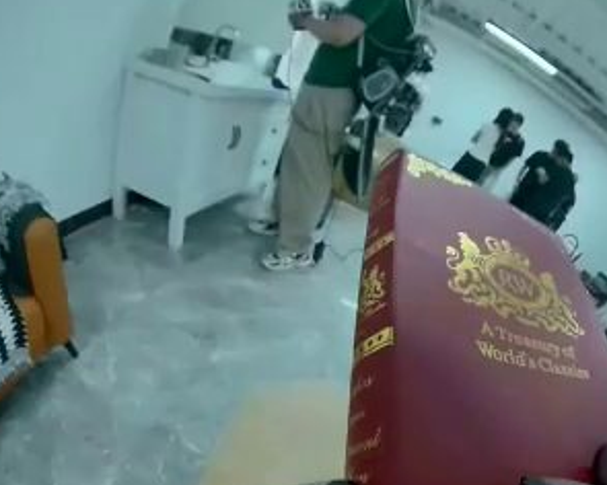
Prompt: What's the depth to the book seen at (482, 405)?
1: 0.03 meters 2: 0.02 meters 3: 0.05 meters 4: 0.08 meters
Response: 4

Prompt: In this picture, how far from the camera is the surface at (196, 175)?
1: 0.87 meters 2: 1.63 meters
Response: 2

Prompt: Would you say the surface at (356, 151) sits under 3 meters away from the camera?
1: Yes 2: No
Response: 1

Prompt: the surface at (371, 432) vs the surface at (354, 87), which is further away
1: the surface at (371, 432) 2: the surface at (354, 87)
Response: 2

